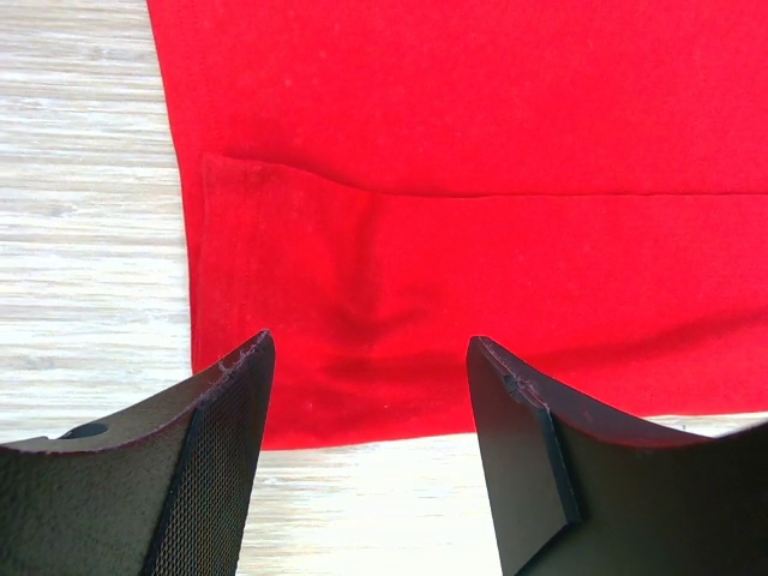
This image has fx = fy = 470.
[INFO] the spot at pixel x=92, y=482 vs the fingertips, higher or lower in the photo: lower
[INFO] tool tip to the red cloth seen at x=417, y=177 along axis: 10 centimetres
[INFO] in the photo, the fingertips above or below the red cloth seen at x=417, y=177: below
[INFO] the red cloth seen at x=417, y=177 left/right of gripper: right
